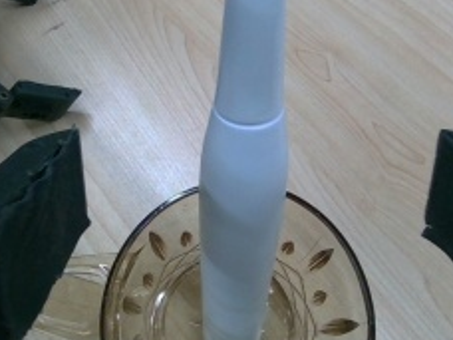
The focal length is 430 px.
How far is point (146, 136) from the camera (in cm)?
25.6
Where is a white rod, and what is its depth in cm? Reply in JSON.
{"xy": [245, 146], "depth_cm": 9.6}
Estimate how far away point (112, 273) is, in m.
0.123
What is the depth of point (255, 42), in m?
0.085
